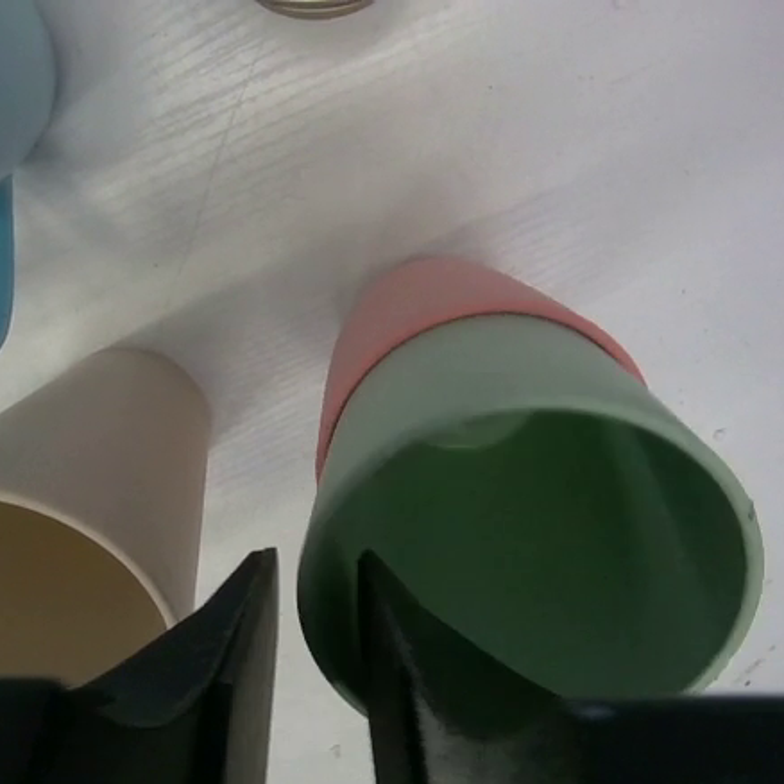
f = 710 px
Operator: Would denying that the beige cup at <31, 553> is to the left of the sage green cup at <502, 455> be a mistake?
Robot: yes
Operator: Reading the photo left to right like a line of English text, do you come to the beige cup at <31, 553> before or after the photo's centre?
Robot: before
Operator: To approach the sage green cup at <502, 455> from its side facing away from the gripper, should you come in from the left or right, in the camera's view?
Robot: right
